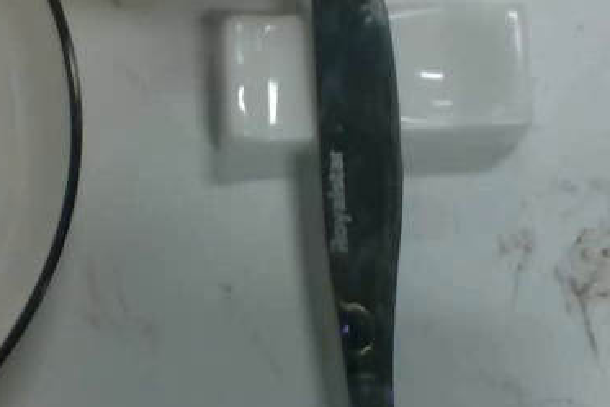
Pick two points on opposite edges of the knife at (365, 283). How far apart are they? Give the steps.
Actual size ≈ 1.5 cm
Edges: (332, 286), (395, 282)
Size in pixels = sqrt((395 - 332)^2 + (286 - 282)^2) = 63 px
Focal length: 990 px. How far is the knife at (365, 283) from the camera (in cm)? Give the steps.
Distance = focal length * actual size / size in pixels = 990 * 1.5 / 63 = 23.6 cm
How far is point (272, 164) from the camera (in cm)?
23.9
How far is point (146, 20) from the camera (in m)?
0.243
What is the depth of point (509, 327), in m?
0.239
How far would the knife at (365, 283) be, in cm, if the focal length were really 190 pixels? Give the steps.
Distance = focal length * actual size / size in pixels = 190 * 1.5 / 63 = 4.5 cm
